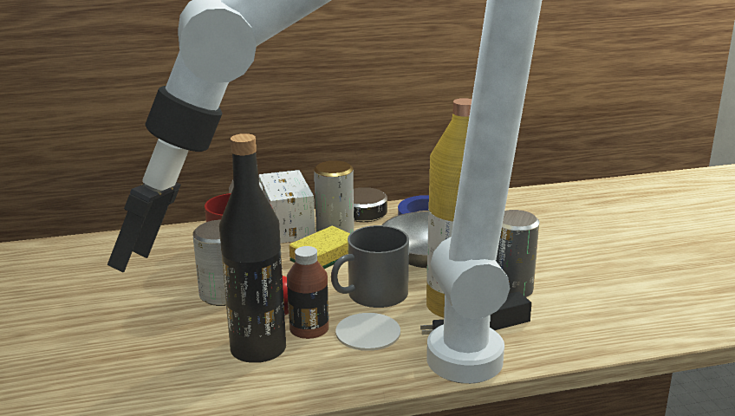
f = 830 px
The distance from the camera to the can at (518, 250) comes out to 119.7cm.
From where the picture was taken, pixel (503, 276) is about 100.1cm away.
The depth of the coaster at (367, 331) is 115.5cm.
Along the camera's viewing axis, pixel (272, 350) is 109.7cm out.
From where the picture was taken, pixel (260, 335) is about 107.9cm away.
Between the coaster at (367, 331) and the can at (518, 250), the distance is 24.8cm.
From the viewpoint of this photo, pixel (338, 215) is 140.2cm away.
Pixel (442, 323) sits 114.7cm from the camera.
